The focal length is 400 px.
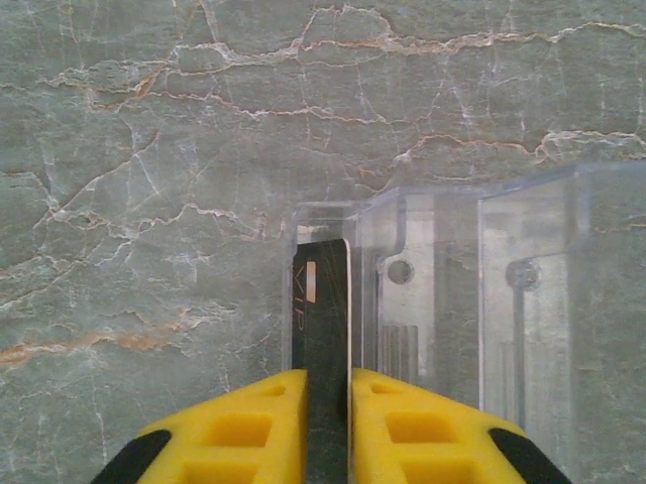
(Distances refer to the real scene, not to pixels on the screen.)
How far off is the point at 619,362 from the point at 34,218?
208 mm

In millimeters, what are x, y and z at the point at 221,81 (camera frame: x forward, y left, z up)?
(138, 37, 56)

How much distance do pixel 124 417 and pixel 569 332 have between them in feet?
0.510

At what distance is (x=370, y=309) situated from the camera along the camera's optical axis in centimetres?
13.5

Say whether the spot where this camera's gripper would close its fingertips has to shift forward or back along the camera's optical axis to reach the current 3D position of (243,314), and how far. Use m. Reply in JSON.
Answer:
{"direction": "forward", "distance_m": 0.042}

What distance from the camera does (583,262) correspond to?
0.445 feet

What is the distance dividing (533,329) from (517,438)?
84 millimetres

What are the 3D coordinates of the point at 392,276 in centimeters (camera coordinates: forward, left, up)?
(13.5, -2.2, -1.3)

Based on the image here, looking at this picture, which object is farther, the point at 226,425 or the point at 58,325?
the point at 58,325

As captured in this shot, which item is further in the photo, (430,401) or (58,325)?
(58,325)

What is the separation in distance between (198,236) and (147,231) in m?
0.018

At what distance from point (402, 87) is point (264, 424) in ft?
0.381

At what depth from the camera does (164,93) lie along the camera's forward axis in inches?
5.44

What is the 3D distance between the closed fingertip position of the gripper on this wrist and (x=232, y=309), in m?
0.054

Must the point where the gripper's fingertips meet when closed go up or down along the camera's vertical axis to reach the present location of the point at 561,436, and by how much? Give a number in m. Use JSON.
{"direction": "down", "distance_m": 0.032}

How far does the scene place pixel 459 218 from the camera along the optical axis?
0.446 feet

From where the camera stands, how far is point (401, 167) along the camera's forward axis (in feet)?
0.449

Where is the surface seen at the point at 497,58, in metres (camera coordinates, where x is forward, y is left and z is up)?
(0.139, -0.060, 0.064)

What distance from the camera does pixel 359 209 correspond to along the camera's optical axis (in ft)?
0.447

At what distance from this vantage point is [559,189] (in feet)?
0.448

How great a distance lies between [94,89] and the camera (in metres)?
0.138

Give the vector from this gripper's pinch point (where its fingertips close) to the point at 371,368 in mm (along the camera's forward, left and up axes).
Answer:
(41, -15, -9)

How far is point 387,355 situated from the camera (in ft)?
0.441

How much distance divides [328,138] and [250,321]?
68 millimetres
